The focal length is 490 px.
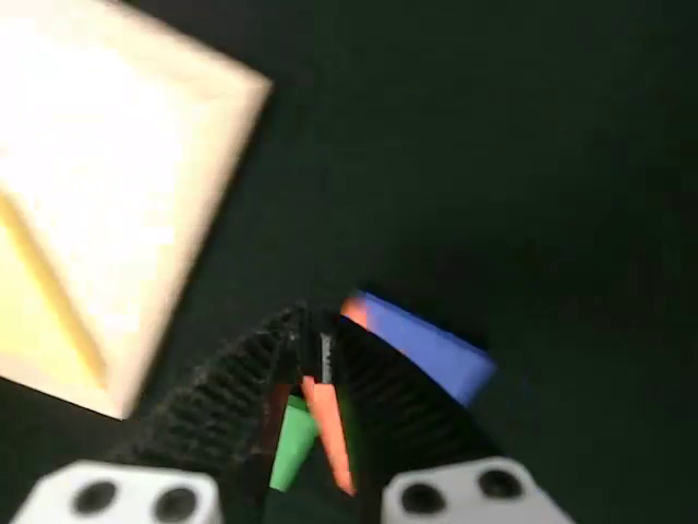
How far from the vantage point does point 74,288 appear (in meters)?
0.157

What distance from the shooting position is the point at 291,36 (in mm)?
133

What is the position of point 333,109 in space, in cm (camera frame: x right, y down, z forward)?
(-0.3, -4.0, 13.9)

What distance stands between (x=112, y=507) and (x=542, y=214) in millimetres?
130

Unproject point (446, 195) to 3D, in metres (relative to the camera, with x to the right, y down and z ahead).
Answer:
(0.031, -0.017, 0.147)

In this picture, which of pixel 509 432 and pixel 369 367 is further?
pixel 509 432

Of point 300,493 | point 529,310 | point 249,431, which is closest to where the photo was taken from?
point 249,431

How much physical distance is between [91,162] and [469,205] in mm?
112

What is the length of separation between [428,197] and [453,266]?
0.079ft

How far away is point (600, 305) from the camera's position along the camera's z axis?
159 millimetres

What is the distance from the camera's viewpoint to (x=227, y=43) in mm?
133

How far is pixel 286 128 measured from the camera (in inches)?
5.54

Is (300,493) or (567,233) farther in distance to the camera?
(300,493)

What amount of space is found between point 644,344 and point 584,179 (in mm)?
62

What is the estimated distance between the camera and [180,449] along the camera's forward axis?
0.084 meters

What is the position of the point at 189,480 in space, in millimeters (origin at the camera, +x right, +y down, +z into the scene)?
(-23, 35, 76)

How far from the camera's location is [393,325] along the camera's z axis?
0.161 m

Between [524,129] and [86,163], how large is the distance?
12.6 centimetres

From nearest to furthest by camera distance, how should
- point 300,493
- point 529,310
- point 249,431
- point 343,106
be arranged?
point 249,431
point 343,106
point 529,310
point 300,493

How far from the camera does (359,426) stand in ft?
0.301

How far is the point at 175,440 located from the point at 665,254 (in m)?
0.149

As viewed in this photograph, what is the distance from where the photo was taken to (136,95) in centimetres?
13.8

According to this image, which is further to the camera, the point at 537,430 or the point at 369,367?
the point at 537,430
